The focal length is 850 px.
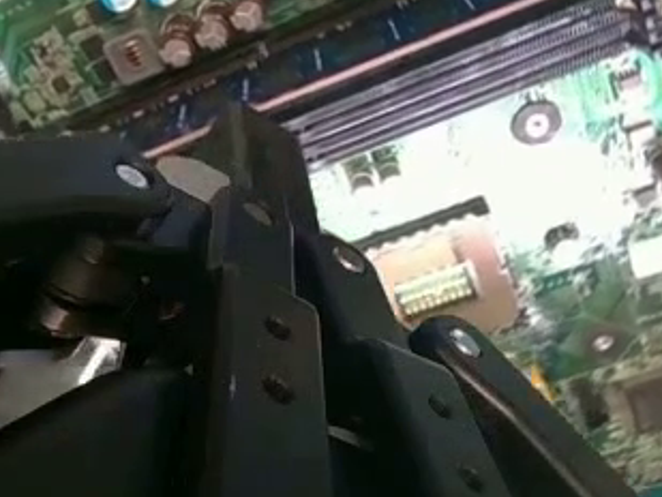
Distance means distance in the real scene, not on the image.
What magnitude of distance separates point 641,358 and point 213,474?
8.43 inches

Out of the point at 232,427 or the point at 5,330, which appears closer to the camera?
the point at 232,427

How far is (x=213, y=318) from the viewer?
9.0cm

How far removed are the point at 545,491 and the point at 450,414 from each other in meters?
0.019

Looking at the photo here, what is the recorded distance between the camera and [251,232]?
4.47 inches

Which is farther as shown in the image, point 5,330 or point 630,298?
point 630,298

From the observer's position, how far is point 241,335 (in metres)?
0.087

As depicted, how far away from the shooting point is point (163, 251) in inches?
4.25

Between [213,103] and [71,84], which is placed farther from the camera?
[71,84]

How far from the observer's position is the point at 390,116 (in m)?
0.201

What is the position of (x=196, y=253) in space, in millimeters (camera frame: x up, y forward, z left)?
(-1, 109, 18)

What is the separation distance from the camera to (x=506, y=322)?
0.803ft

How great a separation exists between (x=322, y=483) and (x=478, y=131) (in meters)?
0.150

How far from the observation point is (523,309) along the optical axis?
0.801 feet

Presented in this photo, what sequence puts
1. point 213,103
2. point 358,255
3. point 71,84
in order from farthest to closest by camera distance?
point 71,84 → point 213,103 → point 358,255

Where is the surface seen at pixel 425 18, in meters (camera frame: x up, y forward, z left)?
(0.046, 0.169, -0.019)

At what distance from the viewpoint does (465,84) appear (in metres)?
0.198

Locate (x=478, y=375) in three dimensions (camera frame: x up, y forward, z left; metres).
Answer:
(-0.016, 0.114, -0.019)

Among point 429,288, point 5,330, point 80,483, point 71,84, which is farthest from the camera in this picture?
point 429,288

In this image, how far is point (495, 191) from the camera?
22.3 centimetres

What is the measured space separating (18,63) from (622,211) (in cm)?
15.7

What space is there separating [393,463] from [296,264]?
41 mm

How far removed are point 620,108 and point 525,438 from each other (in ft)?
0.419
